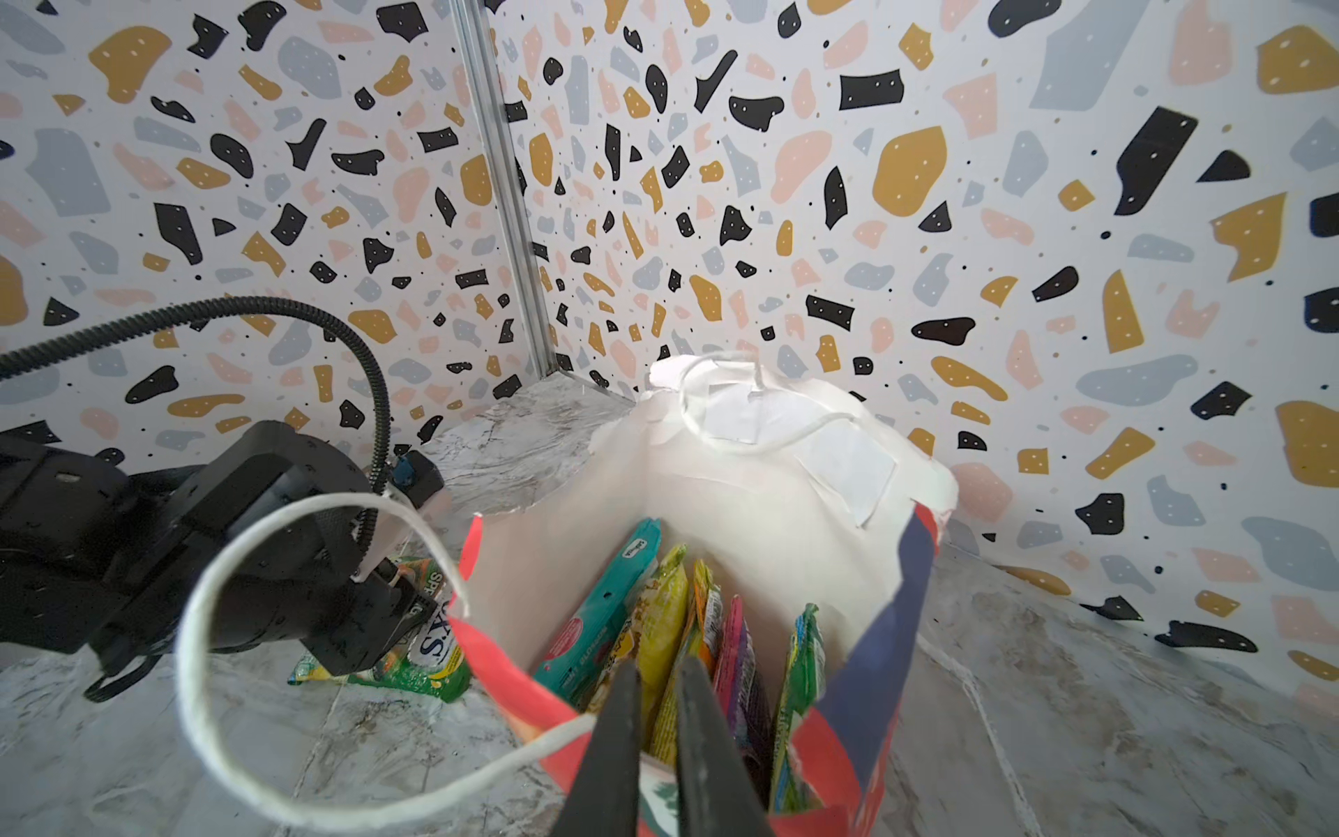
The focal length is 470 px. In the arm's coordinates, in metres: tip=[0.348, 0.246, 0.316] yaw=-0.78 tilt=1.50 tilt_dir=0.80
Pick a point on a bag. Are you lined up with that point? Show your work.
Bag: at (792, 460)
Going straight down, the gripper lands: below the picture
Offset right in the picture ≈ 0.072 m
Offset up in the picture ≈ 0.152 m
Picture right, in the arm's axes = (cos(yaw), sin(yaw)) = (cos(-0.78), sin(-0.78)) = (0.711, -0.703)
Picture up, in the arm's axes = (-sin(yaw), cos(yaw)) = (0.703, 0.711)
Move = offset right * picture right + offset up * picture up = 0.072 * (0.711, -0.703) + 0.152 * (0.703, 0.711) = (0.158, 0.057) m
Target = tip + move = (0.348, 0.246) + (0.158, 0.057) = (0.506, 0.303) m
Distance to move = sqrt(0.158^2 + 0.057^2) = 0.168 m
Lined up (within 0.02 m)? 0.168 >= 0.02, so no
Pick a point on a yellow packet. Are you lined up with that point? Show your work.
Yellow packet: at (648, 637)
Going straight down, the gripper lands: below the picture
Offset right in the picture ≈ -0.013 m
Offset up in the picture ≈ 0.120 m
Picture right, in the arm's axes = (cos(yaw), sin(yaw)) = (cos(-0.78), sin(-0.78)) = (0.711, -0.703)
Picture up, in the arm's axes = (-sin(yaw), cos(yaw)) = (0.703, 0.711)
Move = offset right * picture right + offset up * picture up = -0.013 * (0.711, -0.703) + 0.120 * (0.703, 0.711) = (0.075, 0.094) m
Target = tip + move = (0.348, 0.246) + (0.075, 0.094) = (0.423, 0.340) m
Distance to move = sqrt(0.075^2 + 0.094^2) = 0.120 m
Lined up (within 0.02 m)? 0.120 >= 0.02, so no
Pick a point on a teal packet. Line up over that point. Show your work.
Teal packet: at (574, 660)
Going straight down, the gripper lands: below the picture
Offset right in the picture ≈ -0.057 m
Offset up in the picture ≈ 0.113 m
Picture right, in the arm's axes = (cos(yaw), sin(yaw)) = (cos(-0.78), sin(-0.78)) = (0.711, -0.703)
Picture up, in the arm's axes = (-sin(yaw), cos(yaw)) = (0.703, 0.711)
Move = offset right * picture right + offset up * picture up = -0.057 * (0.711, -0.703) + 0.113 * (0.703, 0.711) = (0.039, 0.120) m
Target = tip + move = (0.348, 0.246) + (0.039, 0.120) = (0.387, 0.366) m
Distance to move = sqrt(0.039^2 + 0.120^2) = 0.126 m
Lined up already (within 0.02 m)? 0.126 >= 0.02, so no
